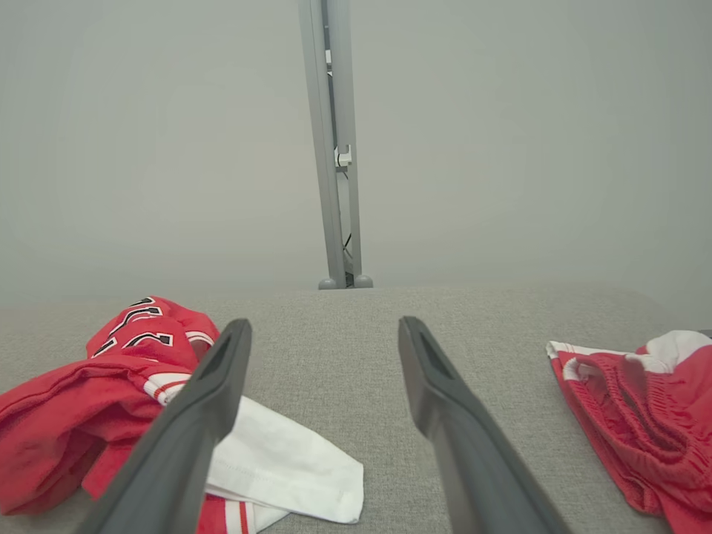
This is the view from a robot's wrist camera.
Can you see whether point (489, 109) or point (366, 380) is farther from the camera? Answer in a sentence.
From the camera's viewpoint, the farther of point (489, 109) and point (366, 380) is point (489, 109).
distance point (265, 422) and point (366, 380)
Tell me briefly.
The straight-line distance between point (265, 422) and point (366, 380) is 10.6 cm.
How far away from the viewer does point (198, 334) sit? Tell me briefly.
The image puts point (198, 334) at a depth of 27.7 cm.
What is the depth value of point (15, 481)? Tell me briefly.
Point (15, 481) sits 18.1 cm from the camera.
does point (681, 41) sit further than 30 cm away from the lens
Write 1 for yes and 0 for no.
1
